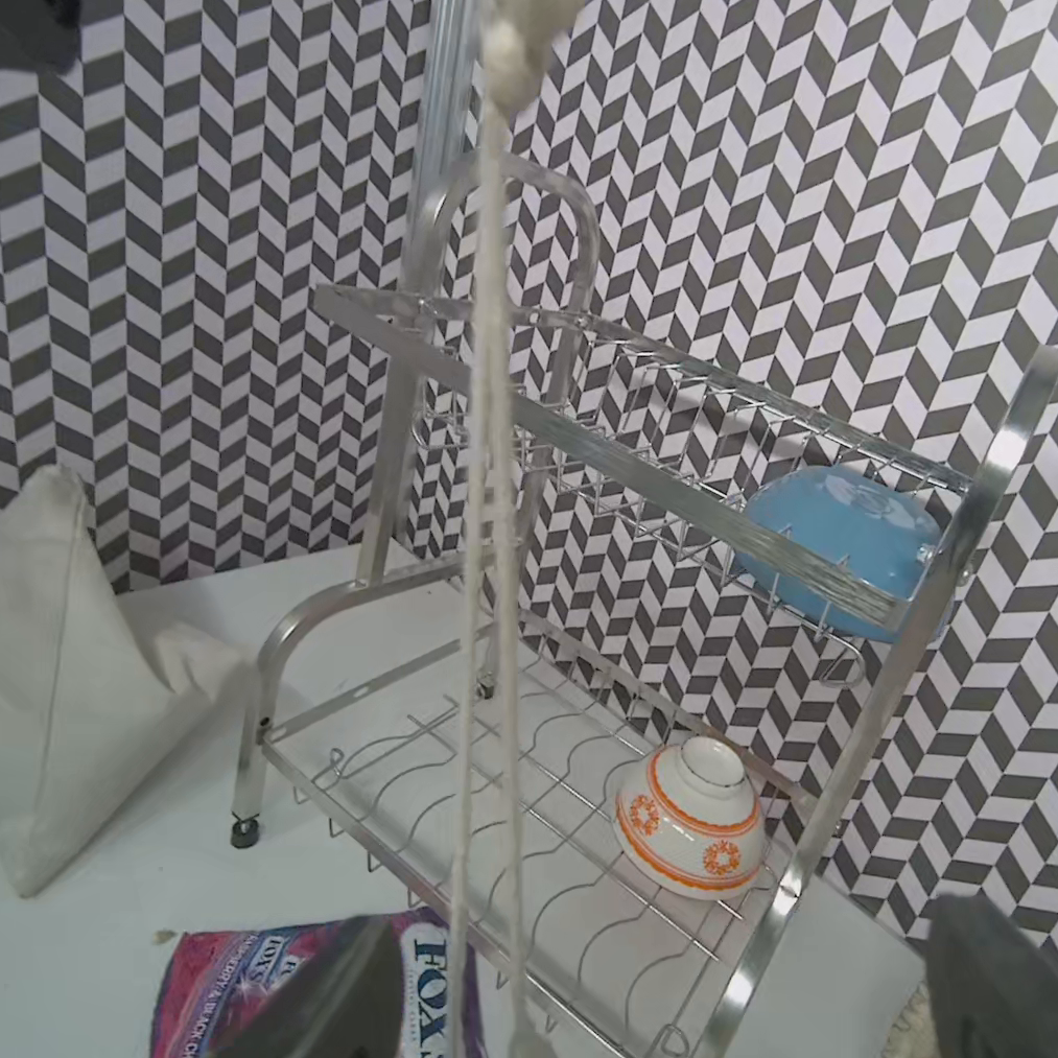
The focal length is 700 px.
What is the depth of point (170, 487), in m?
0.65
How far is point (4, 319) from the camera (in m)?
0.50
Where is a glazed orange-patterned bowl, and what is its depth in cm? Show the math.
Position in the image: (689, 814)
Edges: (621, 844), (757, 801)
Size in the image = sqrt((757 - 621)^2 + (844 - 801)^2) = 143 px
Physical size: about 10.1 cm
Depth = focal length * physical size / size in the image = 700 * 10.1 / 143 = 49.4 cm
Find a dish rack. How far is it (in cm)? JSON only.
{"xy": [648, 966], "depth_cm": 47.5}
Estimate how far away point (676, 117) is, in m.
0.56
